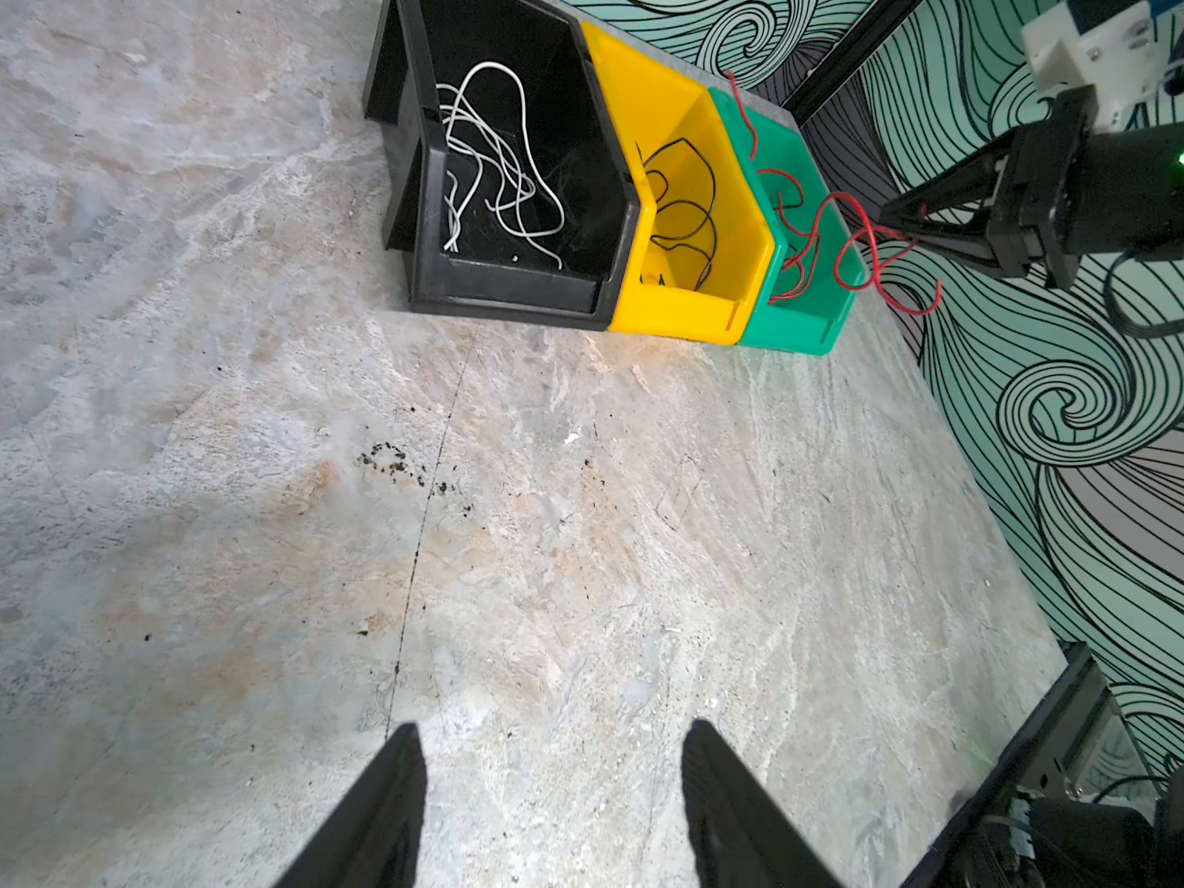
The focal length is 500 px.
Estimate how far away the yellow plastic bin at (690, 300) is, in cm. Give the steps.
True size ≈ 18.7 cm
Edge pixels: (672, 69), (697, 340)
Apparent size = √((697 - 672)² + (340 - 69)²) = 272 px
Distance from the camera = focal length × true size / apparent size = 500 × 18.7 / 272 = 34.4 cm
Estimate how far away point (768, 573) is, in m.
0.340
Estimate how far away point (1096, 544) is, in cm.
54.7
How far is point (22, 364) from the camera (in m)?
0.181
